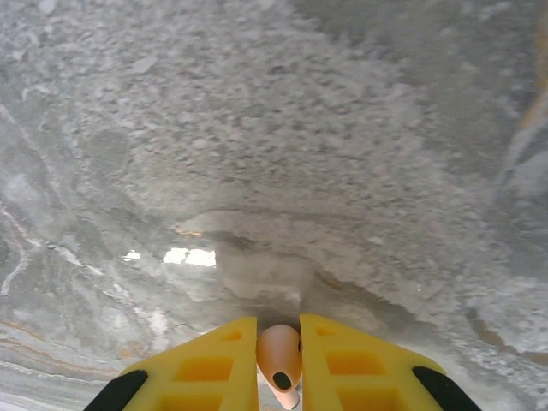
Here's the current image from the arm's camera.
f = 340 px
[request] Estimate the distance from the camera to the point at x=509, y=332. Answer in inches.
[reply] Roughly 3.5 inches.
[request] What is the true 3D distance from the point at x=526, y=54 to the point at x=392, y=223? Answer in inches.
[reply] Roughly 1.7 inches.
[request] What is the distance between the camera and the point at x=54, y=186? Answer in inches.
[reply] Roughly 3.4 inches.
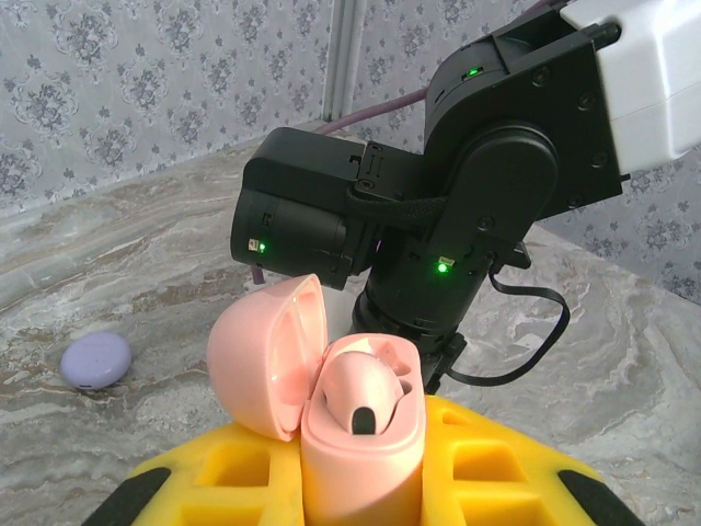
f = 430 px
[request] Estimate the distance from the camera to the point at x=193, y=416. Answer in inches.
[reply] Roughly 13.0 inches.
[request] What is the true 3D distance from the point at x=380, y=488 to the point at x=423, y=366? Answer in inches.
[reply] Roughly 7.0 inches.
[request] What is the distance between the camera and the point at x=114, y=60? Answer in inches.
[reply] Roughly 19.8 inches.
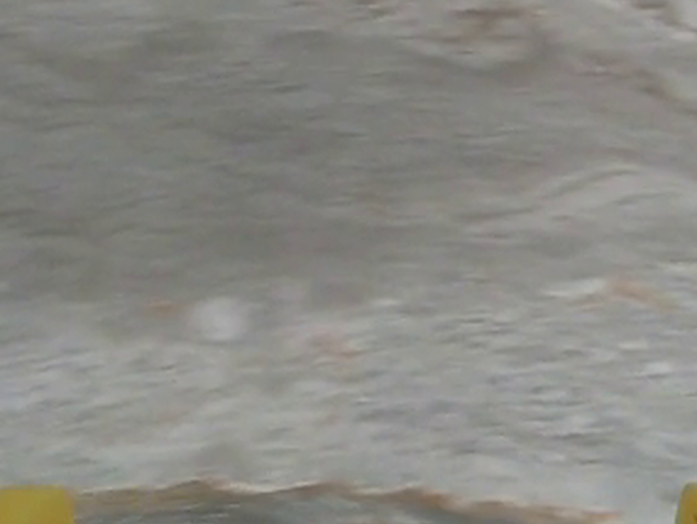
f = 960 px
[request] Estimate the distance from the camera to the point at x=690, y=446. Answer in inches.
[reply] Roughly 8.4 inches.
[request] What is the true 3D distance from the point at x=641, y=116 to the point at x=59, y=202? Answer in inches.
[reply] Roughly 5.4 inches.
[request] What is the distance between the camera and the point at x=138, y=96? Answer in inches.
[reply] Roughly 8.9 inches.
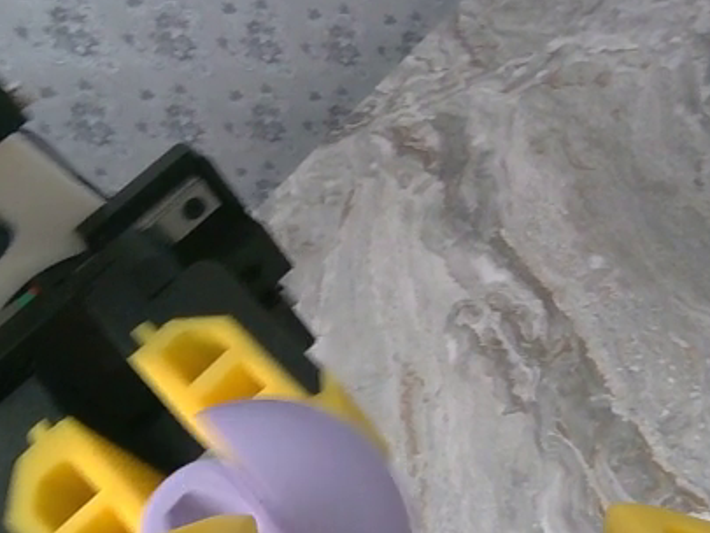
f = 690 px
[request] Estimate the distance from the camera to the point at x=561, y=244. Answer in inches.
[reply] Roughly 18.3 inches.
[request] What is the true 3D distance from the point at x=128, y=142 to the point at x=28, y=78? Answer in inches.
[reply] Roughly 4.1 inches.
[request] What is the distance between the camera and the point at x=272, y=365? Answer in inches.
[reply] Roughly 5.3 inches.
